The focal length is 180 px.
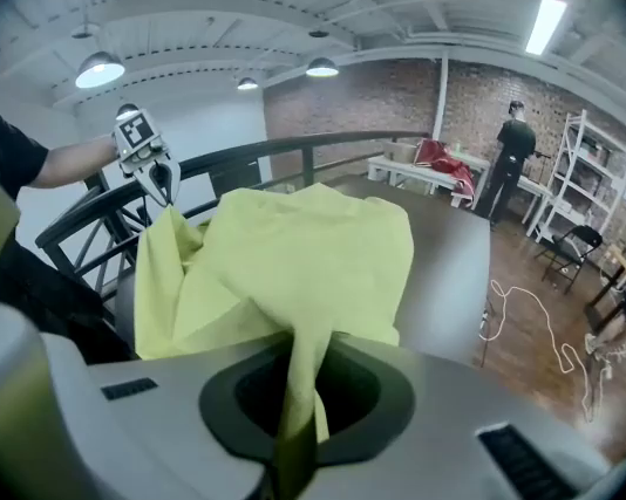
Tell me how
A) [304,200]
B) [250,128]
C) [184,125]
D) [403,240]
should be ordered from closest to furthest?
1. [403,240]
2. [304,200]
3. [184,125]
4. [250,128]

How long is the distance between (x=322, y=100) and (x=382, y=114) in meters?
1.698

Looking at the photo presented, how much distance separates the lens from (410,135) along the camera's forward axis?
2056 millimetres

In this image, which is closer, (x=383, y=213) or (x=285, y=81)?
(x=383, y=213)

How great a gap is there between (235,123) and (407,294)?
6.682 m

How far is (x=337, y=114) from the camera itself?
11.826 feet

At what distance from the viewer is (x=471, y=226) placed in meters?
0.553

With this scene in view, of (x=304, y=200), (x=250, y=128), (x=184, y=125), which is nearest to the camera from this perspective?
(x=304, y=200)

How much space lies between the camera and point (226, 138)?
480.4cm

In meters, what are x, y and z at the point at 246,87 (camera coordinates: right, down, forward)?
(-1.717, -4.225, 3.397)

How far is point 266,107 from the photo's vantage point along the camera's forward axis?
506.9cm

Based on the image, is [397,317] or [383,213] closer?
[397,317]

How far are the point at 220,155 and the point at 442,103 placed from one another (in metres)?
3.513

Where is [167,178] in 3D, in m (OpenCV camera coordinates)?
(-0.302, -0.145, 0.286)

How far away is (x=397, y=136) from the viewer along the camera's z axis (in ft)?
5.891

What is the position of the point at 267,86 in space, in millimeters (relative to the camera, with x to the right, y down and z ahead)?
(-1489, -5441, 4442)

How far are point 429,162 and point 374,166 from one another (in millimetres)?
462

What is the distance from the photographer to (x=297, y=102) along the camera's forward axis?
416.3 centimetres

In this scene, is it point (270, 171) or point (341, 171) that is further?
point (270, 171)

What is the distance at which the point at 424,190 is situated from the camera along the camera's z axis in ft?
7.578

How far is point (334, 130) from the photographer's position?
3.910 metres

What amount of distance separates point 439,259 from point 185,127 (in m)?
6.229

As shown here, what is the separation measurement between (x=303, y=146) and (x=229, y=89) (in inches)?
229.52
